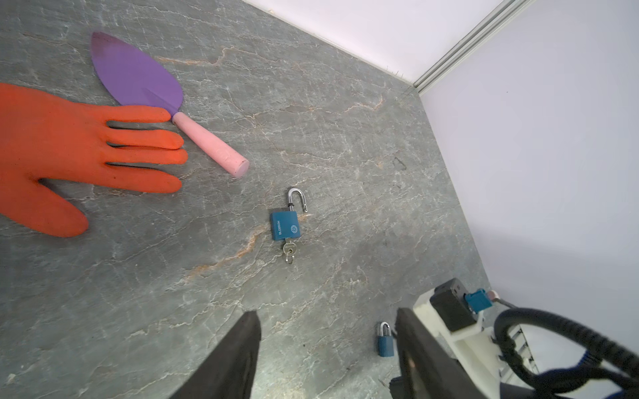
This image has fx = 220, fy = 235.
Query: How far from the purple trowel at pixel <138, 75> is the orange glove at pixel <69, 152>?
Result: Around 11.8cm.
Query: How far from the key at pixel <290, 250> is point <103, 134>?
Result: Around 22.7cm.
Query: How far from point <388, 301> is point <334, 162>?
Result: Around 24.1cm.
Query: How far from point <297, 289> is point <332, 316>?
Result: Around 6.3cm.
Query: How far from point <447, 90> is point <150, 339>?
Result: Around 86.8cm.
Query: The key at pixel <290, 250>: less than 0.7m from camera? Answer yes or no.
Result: Yes.
